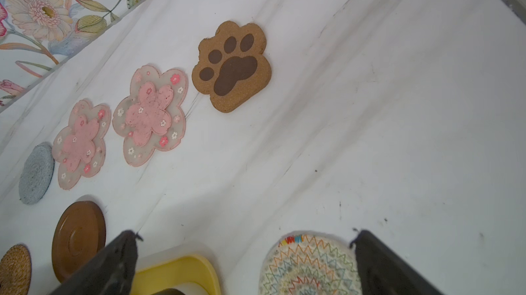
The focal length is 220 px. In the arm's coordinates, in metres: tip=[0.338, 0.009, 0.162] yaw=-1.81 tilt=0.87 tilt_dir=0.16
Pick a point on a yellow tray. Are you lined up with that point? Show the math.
Yellow tray: at (190, 268)
Going straight down, the gripper lands at: (302, 214)
Offset right in the picture ≈ -0.127 m
Offset up in the picture ≈ -0.056 m
Picture right, in the arm's axes = (cos(yaw), sin(yaw)) = (cos(-1.81), sin(-1.81)) = (-0.237, -0.972)
Picture up, in the arm's axes = (-sin(yaw), cos(yaw)) = (0.972, -0.237)
Move = offset right · picture right + offset up · picture up = -0.127 · (-0.237, -0.972) + (-0.056) · (0.972, -0.237) = (-0.024, 0.137) m
Goal = tip + move = (0.338, 0.009) + (-0.024, 0.137) = (0.314, 0.146) m
Distance to move = √((-0.024)² + 0.137²) = 0.139 m
Lined up (within 0.02 m)? 0.139 ≥ 0.02, so no
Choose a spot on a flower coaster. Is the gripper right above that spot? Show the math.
Flower coaster: at (149, 118)
Going straight down, the gripper lands at: (302, 214)
Offset right in the picture ≈ -0.223 m
Offset up in the picture ≈ 0.125 m
Picture right, in the arm's axes = (cos(yaw), sin(yaw)) = (cos(-1.81), sin(-1.81)) = (-0.237, -0.972)
Picture up, in the arm's axes = (-sin(yaw), cos(yaw)) = (0.972, -0.237)
Move = offset right · picture right + offset up · picture up = -0.223 · (-0.237, -0.972) + 0.125 · (0.972, -0.237) = (0.174, 0.187) m
Goal = tip + move = (0.338, 0.009) + (0.174, 0.187) = (0.512, 0.196) m
Distance to move = √(0.174² + 0.187²) = 0.255 m
Lined up (within 0.02 m)? 0.255 ≥ 0.02, so no
